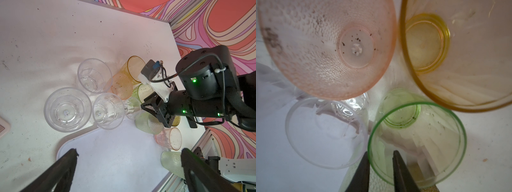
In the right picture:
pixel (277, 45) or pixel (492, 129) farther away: Pixel (492, 129)
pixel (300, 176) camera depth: 7.1 inches
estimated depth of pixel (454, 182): 7.8 inches
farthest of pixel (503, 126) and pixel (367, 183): Pixel (503, 126)
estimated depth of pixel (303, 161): 6.8 inches
